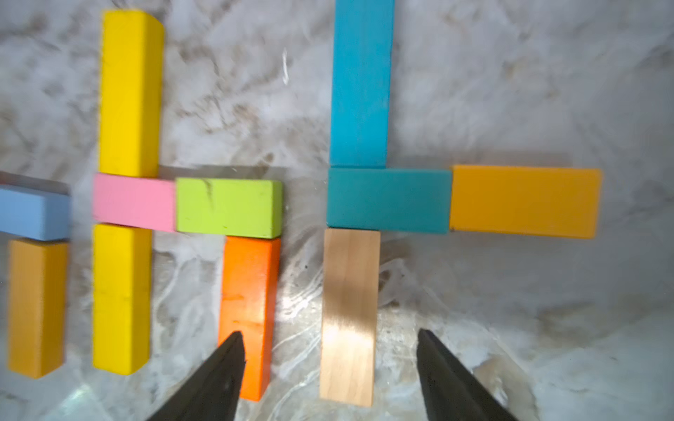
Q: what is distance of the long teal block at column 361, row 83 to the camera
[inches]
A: About 4.6 inches.
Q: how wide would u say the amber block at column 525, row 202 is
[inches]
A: Approximately 1.1 inches.
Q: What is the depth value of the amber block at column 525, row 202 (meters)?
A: Roughly 0.108 meters.
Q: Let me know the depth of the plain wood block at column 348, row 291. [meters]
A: Depth: 0.125 meters.
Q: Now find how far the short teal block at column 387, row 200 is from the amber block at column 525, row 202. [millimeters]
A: Around 62 millimeters.
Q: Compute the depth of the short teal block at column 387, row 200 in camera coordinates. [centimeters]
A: About 11.8 centimeters.
